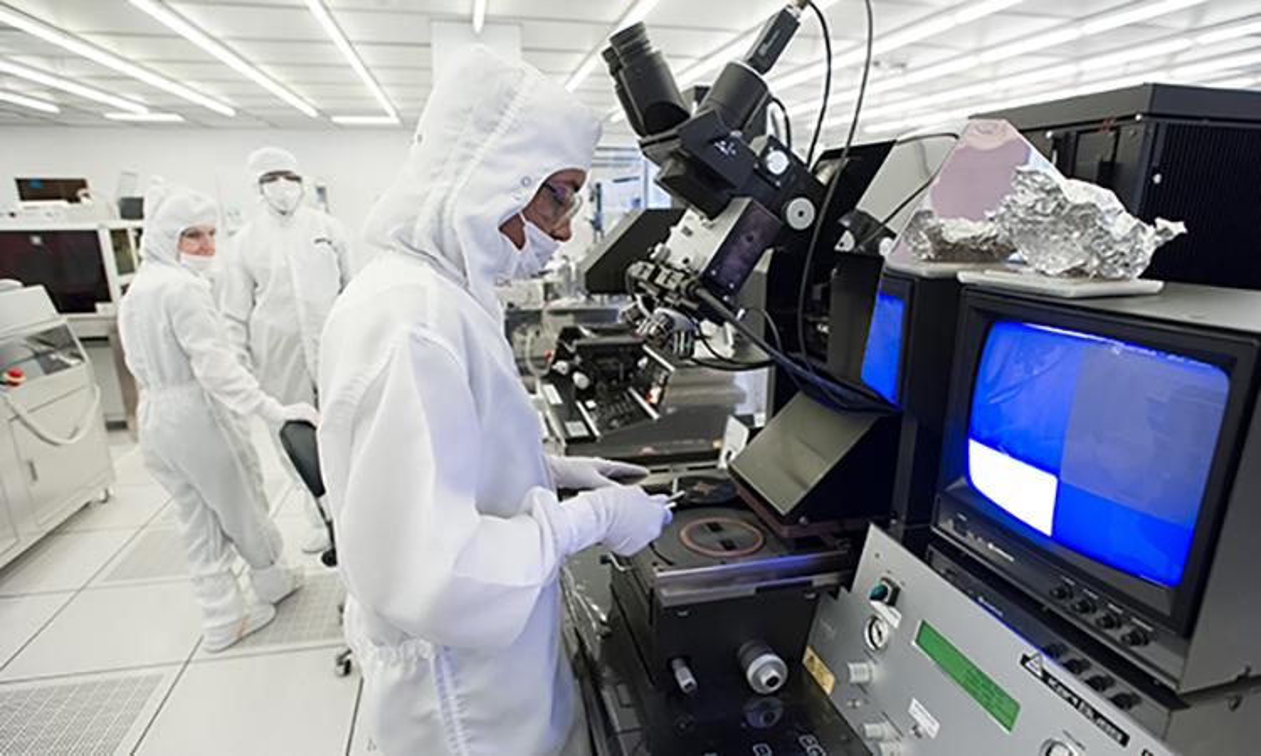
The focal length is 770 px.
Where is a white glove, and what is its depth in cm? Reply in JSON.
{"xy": [616, 518], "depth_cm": 119.0}
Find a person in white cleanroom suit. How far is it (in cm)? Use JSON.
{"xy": [461, 430], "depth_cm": 103.1}
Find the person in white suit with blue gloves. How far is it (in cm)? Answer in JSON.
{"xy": [202, 417], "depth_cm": 263.9}
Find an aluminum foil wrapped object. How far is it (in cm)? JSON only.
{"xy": [1076, 227], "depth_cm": 90.3}
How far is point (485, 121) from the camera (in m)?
1.09
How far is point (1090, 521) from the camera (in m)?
0.88
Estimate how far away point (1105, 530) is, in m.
0.86
